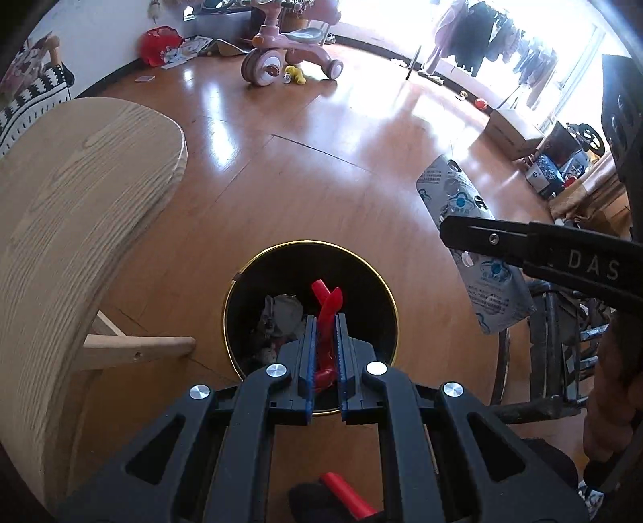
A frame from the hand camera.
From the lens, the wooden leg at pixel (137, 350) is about 27 cm away.
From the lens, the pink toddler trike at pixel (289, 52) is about 112 cm away.
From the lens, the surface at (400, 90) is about 152 cm away.
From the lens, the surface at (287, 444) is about 43 cm away.
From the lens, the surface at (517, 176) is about 144 cm away.
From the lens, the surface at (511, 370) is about 63 cm away.
